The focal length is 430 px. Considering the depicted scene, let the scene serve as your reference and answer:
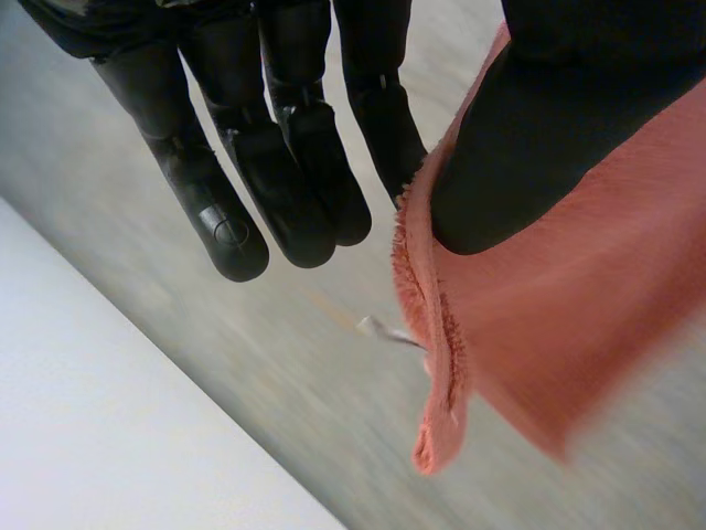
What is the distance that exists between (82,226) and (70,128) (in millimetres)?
220

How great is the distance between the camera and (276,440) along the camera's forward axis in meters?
0.625

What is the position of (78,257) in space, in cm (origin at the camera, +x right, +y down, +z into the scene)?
(-51.7, -2.1, 80.8)

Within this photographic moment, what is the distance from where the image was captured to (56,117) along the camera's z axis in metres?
0.892

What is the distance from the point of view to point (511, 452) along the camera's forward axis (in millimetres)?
521

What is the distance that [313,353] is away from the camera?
0.627 meters

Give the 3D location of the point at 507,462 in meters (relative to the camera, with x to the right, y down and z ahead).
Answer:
(0.186, 0.234, 0.521)

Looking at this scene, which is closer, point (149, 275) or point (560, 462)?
point (560, 462)

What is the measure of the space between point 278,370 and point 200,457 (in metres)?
0.154

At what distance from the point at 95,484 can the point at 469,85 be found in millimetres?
702

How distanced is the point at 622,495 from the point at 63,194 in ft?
3.381

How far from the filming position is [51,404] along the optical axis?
0.554 m

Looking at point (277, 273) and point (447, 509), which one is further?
point (277, 273)

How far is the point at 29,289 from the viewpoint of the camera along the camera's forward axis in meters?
0.703

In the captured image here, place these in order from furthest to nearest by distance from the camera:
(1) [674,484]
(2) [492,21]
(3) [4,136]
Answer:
(3) [4,136]
(2) [492,21]
(1) [674,484]

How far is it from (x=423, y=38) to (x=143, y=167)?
1.760ft

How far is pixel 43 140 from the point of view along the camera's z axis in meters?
0.896

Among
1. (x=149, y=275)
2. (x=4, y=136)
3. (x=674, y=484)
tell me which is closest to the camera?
(x=674, y=484)

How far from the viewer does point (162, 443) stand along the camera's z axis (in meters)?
0.575

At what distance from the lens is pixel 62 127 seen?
2.891 ft

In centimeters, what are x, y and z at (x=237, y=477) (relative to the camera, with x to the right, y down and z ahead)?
(-15.6, 28.0, 57.8)

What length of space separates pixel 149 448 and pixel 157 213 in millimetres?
401
